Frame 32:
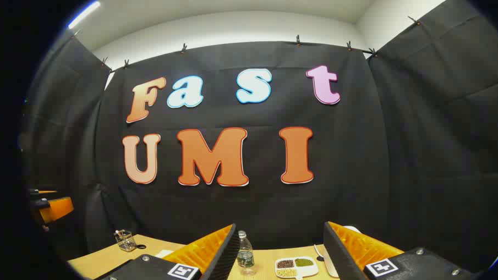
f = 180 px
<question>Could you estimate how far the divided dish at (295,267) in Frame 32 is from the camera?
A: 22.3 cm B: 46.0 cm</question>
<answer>B: 46.0 cm</answer>
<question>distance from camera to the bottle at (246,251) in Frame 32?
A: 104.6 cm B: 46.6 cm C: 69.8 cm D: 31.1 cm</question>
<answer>B: 46.6 cm</answer>
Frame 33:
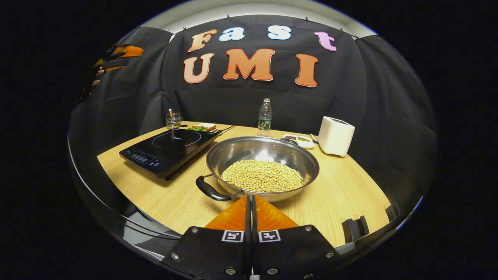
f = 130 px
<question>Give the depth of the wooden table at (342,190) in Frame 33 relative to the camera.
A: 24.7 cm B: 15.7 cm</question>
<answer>A: 24.7 cm</answer>
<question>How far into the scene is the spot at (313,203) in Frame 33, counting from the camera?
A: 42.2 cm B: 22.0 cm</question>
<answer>B: 22.0 cm</answer>
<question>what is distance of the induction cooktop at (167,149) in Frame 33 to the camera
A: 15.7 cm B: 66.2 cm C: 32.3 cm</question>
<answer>C: 32.3 cm</answer>
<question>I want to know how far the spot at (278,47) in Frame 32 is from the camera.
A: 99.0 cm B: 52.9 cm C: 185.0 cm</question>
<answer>A: 99.0 cm</answer>
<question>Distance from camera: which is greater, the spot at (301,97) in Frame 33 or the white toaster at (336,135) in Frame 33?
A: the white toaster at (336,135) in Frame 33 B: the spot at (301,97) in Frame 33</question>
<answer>B: the spot at (301,97) in Frame 33</answer>
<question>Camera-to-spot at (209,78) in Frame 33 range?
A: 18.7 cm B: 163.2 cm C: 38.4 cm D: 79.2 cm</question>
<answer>D: 79.2 cm</answer>
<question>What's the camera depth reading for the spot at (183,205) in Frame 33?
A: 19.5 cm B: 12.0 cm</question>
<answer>A: 19.5 cm</answer>
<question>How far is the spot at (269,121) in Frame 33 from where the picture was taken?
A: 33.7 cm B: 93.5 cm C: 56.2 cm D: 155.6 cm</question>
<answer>C: 56.2 cm</answer>
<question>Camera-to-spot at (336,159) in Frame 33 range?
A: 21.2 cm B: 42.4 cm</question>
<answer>B: 42.4 cm</answer>
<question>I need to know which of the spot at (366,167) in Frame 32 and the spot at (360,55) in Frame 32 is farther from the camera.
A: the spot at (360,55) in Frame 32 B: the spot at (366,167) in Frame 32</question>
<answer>A: the spot at (360,55) in Frame 32</answer>
